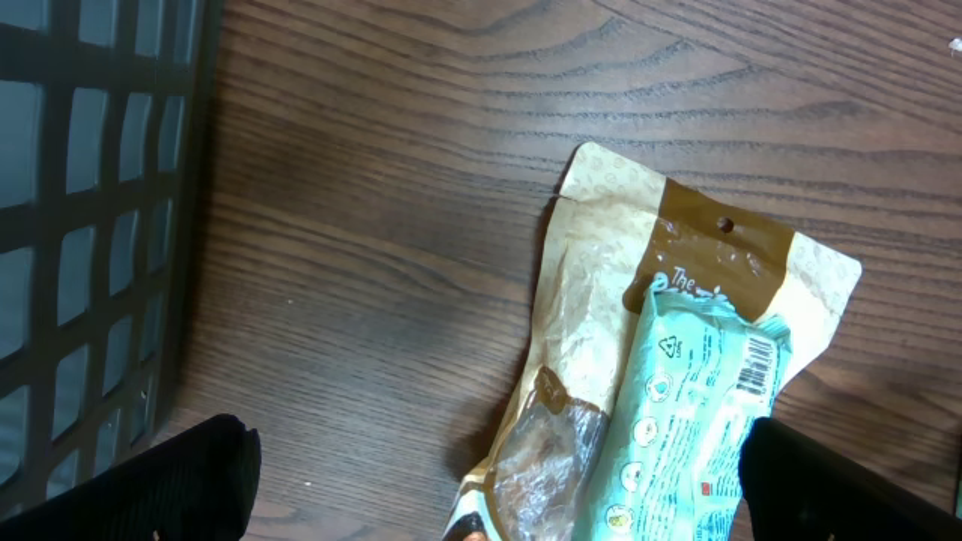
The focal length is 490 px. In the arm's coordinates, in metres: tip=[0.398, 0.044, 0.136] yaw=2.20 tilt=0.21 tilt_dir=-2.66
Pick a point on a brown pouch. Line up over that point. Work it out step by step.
Brown pouch: at (639, 232)
Where the gripper would land: (472, 268)
Offset right in the image ≈ 0.073 m
Offset up in the image ≈ 0.021 m
Image right, in the arm's axes = (cos(yaw), sin(yaw)) = (cos(2.20), sin(2.20)) = (-0.589, 0.808)
Image up, in the arm's axes = (-sin(yaw), cos(yaw)) = (-0.808, -0.589)
Move = offset right × image right + offset up × image up = 0.073 × (-0.589, 0.808) + 0.021 × (-0.808, -0.589) = (-0.060, 0.047) m
Goal = tip + move = (0.398, 0.044) + (-0.060, 0.047) = (0.338, 0.091) m
Distance to move = √((-0.060)² + 0.047²) = 0.076 m
Already lined up (within 0.02 m)? 0.076 ≥ 0.02, so no
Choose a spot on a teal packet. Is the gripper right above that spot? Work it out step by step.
Teal packet: at (710, 359)
Where the gripper would land: (472, 268)
Offset right in the image ≈ 0.100 m
Offset up in the image ≈ -0.029 m
Image right, in the arm's axes = (cos(yaw), sin(yaw)) = (cos(2.20), sin(2.20)) = (-0.589, 0.808)
Image up, in the arm's axes = (-sin(yaw), cos(yaw)) = (-0.808, -0.589)
Move = offset right × image right + offset up × image up = 0.100 × (-0.589, 0.808) + (-0.029) × (-0.808, -0.589) = (-0.035, 0.098) m
Goal = tip + move = (0.398, 0.044) + (-0.035, 0.098) = (0.363, 0.142) m
Distance to move = √((-0.035)² + 0.098²) = 0.104 m
Lined up (within 0.02 m)? 0.104 ≥ 0.02, so no
